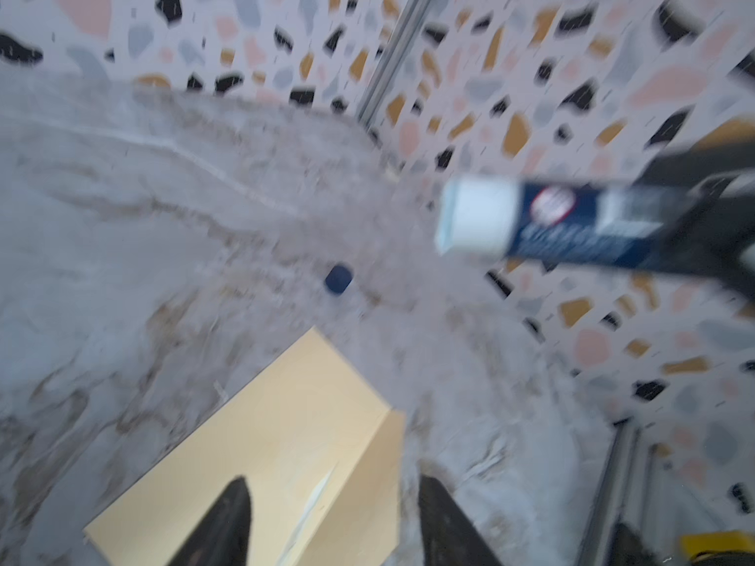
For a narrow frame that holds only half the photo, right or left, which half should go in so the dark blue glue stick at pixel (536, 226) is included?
right
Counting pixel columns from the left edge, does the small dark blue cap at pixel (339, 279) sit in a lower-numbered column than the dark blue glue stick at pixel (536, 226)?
yes
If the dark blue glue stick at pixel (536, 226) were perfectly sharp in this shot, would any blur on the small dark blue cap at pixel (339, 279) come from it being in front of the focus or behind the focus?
behind the focus
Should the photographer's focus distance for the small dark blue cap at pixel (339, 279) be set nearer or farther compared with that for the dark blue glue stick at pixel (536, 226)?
farther
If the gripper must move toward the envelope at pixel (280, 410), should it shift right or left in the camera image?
left
